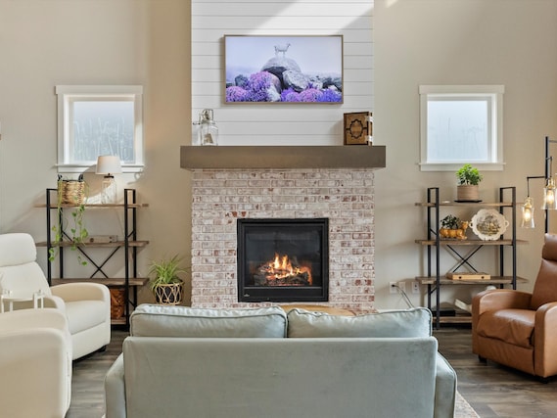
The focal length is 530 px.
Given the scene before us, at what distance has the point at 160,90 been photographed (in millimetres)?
5604

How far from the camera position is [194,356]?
2224 mm

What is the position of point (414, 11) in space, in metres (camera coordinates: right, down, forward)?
(1.45, -2.11, 5.63)

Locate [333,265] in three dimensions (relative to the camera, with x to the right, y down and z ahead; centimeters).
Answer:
(55, 57, 526)

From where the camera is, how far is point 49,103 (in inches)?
220

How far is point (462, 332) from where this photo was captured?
5.23 m

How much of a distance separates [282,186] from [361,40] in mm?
1669

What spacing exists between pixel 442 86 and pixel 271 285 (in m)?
2.77

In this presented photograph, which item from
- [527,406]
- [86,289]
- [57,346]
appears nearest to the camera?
[57,346]

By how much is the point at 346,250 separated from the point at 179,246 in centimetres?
177

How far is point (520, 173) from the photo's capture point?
5.67 metres

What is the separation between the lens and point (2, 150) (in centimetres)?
557

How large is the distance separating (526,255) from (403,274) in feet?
4.38

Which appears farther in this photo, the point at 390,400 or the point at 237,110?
the point at 237,110

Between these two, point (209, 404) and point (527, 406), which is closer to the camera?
point (209, 404)

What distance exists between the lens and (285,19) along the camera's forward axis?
5.31 metres

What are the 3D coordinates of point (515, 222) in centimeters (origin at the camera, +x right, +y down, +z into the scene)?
(240, 14, 534)

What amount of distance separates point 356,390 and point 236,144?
3478mm

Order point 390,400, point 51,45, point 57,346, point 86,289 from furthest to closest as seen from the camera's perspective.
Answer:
point 51,45, point 86,289, point 57,346, point 390,400

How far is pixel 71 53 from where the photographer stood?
5569mm

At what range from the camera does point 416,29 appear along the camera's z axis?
5626 mm

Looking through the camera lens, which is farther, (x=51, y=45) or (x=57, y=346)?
(x=51, y=45)

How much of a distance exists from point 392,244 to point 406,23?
7.76 ft
